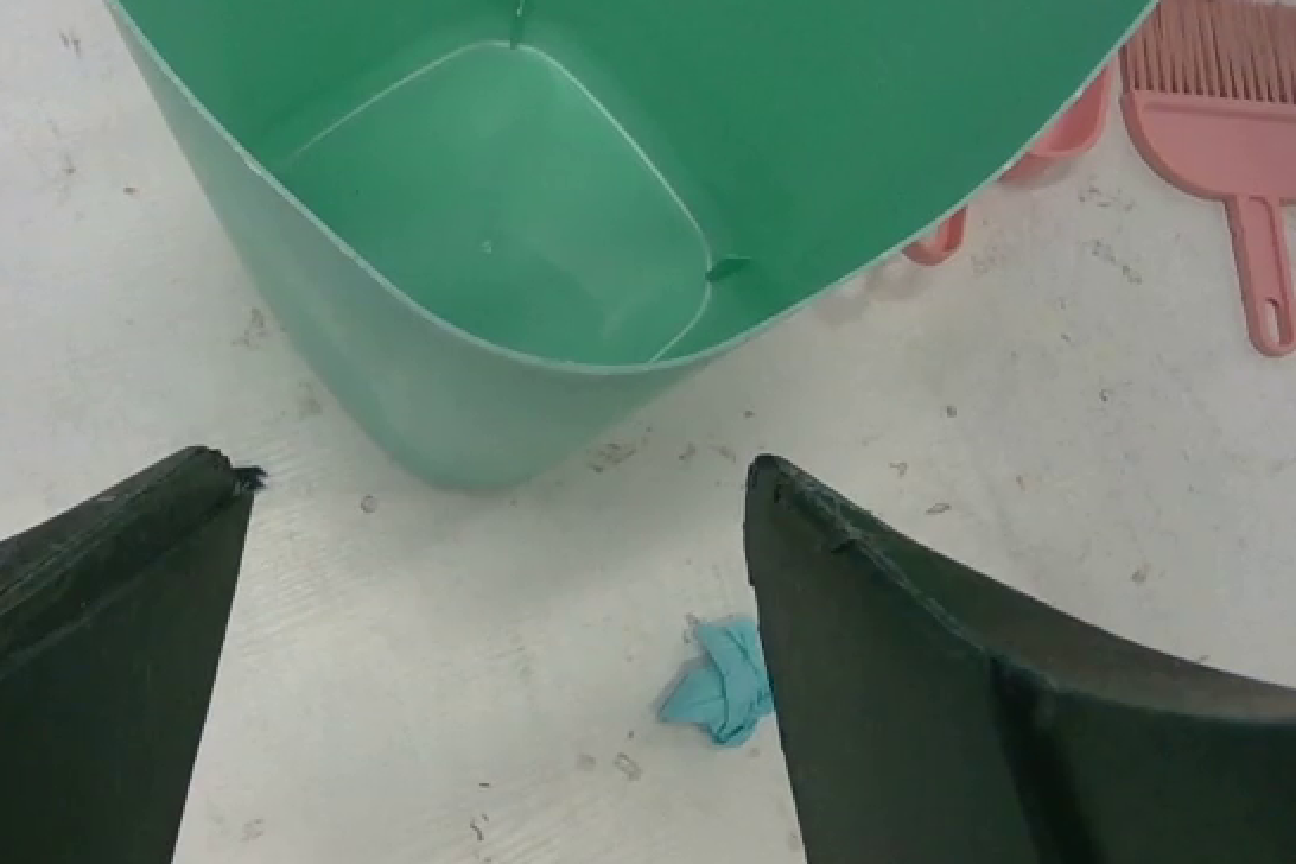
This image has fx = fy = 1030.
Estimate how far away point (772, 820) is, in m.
0.403
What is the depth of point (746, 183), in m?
0.422
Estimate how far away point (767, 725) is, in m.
0.412
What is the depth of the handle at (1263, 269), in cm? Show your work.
Actual size ~ 8.0 cm
Endpoints: (1252, 197), (1276, 354)
Apparent size = sqrt((1276 - 1252)**2 + (354 - 197)**2) = 159 px
Distance from the camera = focal length * actual size / apparent size = 1030 * 8.0 / 159 = 51.8 cm
